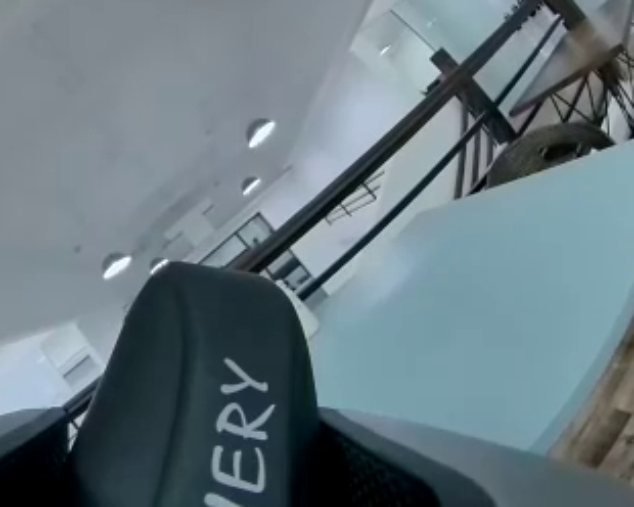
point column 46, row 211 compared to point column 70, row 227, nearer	point column 46, row 211
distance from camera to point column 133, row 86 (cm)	317
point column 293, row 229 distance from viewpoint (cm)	113
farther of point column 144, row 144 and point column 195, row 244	point column 195, row 244
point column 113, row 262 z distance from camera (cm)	397
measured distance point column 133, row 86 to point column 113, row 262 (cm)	262
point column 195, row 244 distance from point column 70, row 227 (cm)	301
